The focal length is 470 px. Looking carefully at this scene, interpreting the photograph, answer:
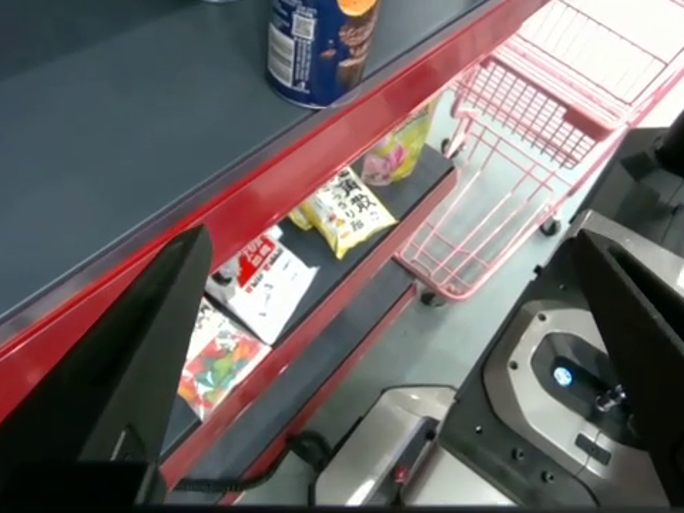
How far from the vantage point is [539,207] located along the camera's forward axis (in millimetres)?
1538

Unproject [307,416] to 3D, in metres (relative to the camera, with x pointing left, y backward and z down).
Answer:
(0.080, -1.057, 0.367)

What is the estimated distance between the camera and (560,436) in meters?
0.345

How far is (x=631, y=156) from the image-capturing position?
534mm

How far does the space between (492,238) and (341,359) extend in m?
0.669

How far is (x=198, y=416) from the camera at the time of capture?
588mm

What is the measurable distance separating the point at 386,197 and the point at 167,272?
0.750 metres

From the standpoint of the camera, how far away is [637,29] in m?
0.999

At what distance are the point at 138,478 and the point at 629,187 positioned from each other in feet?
1.896

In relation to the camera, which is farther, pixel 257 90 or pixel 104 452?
pixel 257 90

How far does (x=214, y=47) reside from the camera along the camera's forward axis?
1.089 ft

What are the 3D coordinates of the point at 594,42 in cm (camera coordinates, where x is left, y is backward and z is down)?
(-57.6, -103.8, -48.8)

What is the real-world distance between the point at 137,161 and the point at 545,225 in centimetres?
153.9

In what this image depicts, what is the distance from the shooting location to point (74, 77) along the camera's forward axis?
297 mm

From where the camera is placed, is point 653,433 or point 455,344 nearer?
point 653,433

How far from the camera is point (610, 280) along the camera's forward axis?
10.5 cm

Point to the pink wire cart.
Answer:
[530,143]

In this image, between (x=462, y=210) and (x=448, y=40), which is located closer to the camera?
(x=448, y=40)
